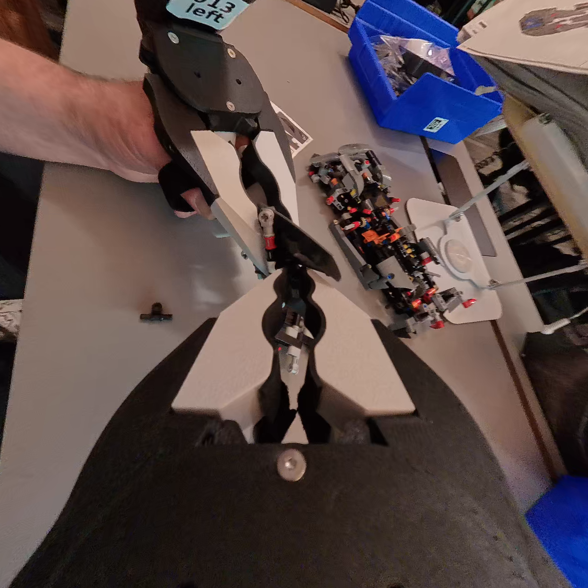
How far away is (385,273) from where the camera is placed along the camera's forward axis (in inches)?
11.44

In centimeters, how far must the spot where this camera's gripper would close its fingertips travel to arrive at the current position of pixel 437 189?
47.8

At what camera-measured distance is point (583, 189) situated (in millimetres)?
256

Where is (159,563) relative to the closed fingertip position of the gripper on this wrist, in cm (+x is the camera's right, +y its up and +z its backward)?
(-2.1, -5.6, 11.5)

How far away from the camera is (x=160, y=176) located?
167mm

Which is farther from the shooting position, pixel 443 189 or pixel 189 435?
pixel 443 189

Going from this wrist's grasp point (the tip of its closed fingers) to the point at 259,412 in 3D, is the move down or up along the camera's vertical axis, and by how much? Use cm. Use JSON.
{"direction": "down", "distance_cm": 4.9}

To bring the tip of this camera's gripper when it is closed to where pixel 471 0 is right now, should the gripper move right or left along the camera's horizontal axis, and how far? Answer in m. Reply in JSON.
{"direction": "right", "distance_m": 0.507}

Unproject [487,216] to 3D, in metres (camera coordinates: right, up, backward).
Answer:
(0.425, 0.171, -0.543)

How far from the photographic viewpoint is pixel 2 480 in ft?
0.490

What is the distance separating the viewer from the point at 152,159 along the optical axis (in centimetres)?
17.6

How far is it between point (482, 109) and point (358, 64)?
0.260 metres

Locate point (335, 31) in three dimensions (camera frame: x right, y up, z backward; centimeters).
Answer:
(8.7, 55.2, -51.9)

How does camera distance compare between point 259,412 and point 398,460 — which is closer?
point 398,460

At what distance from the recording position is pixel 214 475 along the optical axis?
4.8 cm

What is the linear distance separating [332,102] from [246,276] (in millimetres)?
378

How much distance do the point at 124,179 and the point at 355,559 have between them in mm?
306

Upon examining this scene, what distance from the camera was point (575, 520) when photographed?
281 mm

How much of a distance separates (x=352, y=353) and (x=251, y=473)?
0.044 meters

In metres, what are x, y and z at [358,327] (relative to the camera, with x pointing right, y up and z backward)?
(0.024, -0.012, -0.091)

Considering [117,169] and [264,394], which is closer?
[264,394]

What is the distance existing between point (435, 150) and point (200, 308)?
59.7 cm

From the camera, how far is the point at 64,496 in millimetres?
157

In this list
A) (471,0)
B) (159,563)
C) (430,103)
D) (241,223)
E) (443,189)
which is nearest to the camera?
(159,563)

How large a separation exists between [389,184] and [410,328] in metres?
0.198

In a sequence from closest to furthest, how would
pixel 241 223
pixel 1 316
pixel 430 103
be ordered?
pixel 241 223, pixel 1 316, pixel 430 103

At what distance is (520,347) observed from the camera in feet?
1.415
